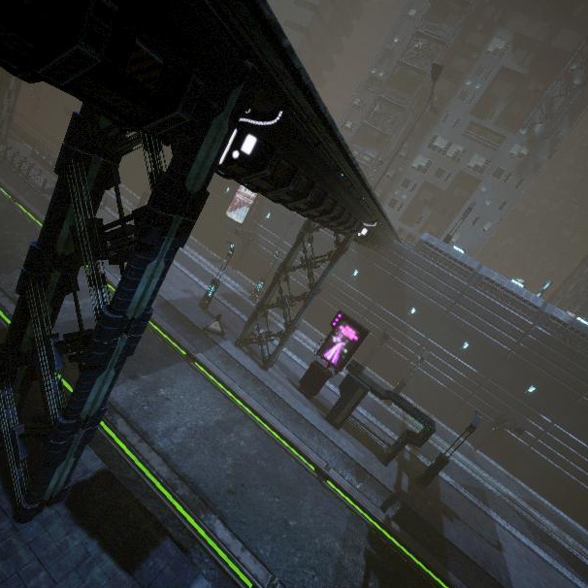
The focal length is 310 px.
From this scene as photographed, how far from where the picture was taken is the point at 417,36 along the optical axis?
38.9 m

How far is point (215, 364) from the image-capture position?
19.8 meters

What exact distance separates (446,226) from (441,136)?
39.1 ft

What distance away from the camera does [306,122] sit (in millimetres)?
7448

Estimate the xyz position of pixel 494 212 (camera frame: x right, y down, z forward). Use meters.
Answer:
(25.04, -10.20, 38.59)

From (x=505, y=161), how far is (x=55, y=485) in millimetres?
48608

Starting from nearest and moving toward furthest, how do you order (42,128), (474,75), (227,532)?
(227,532) → (474,75) → (42,128)

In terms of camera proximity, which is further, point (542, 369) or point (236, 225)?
point (236, 225)

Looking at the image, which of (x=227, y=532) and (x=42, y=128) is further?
(x=42, y=128)

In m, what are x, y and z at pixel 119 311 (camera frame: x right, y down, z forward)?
(-3.56, 0.37, 6.40)

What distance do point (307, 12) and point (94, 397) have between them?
192ft

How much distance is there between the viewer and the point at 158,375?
1671 cm

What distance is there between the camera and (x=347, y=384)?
18.7 metres

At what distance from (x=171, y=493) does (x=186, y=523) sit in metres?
1.16

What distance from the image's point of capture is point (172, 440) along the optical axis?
13757 millimetres

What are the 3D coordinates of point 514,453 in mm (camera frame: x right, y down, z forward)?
(19670, 14230, 27150)

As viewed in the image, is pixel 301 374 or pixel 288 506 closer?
pixel 288 506

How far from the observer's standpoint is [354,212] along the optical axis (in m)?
14.4

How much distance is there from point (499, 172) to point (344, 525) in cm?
4205

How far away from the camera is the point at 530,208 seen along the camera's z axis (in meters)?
56.3

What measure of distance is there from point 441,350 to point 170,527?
25.8 metres

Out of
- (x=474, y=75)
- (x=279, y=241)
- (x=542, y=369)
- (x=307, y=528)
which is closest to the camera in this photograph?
(x=307, y=528)

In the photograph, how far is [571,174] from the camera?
55607 mm
